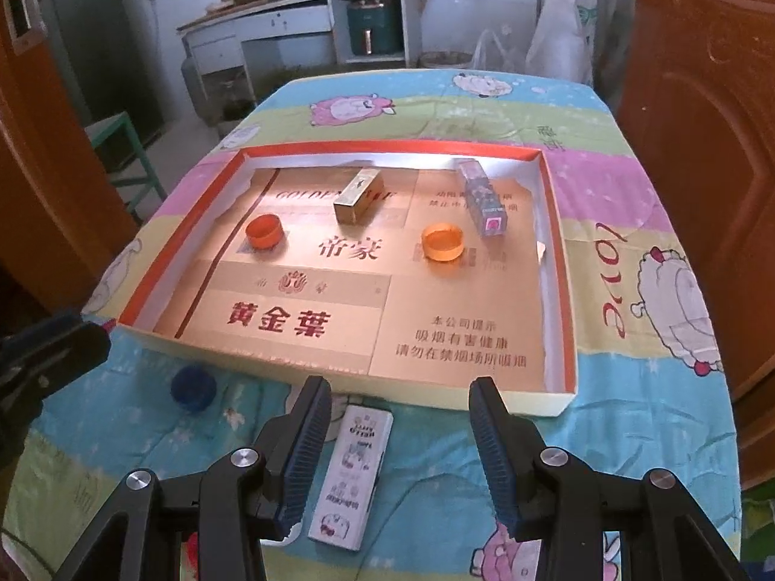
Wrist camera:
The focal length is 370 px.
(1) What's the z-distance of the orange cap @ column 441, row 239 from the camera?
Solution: Approx. 25.8 centimeters
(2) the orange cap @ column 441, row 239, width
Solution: Approx. 2.9 centimeters
